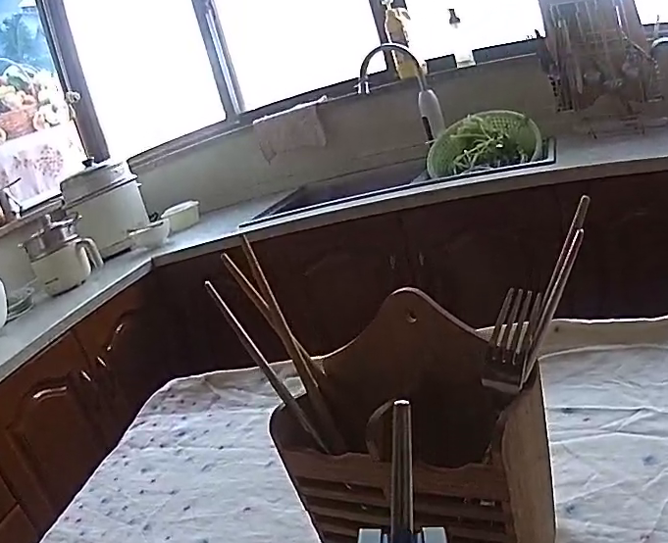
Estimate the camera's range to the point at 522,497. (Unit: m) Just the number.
0.29
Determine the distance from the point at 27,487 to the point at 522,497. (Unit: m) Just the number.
1.18
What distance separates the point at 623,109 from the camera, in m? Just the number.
1.46
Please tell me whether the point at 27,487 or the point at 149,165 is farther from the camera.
point at 149,165
